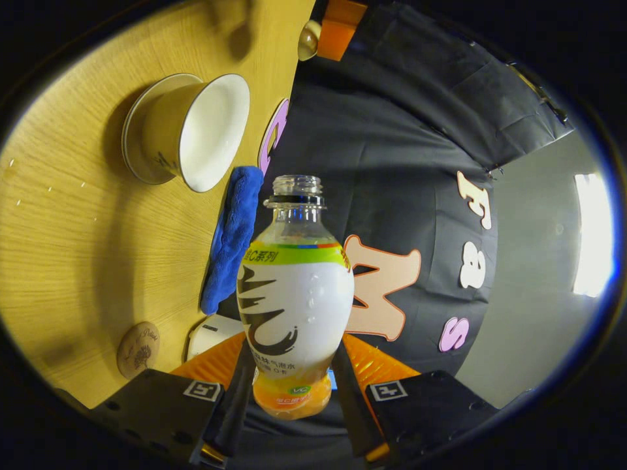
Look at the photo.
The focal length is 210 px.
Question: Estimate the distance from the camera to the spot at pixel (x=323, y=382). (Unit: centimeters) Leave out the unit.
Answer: 10.5

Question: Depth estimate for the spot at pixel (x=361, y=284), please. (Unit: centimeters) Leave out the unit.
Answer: 74.4

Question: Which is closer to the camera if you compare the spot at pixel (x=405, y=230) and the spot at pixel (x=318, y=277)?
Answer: spot at pixel (x=318, y=277)

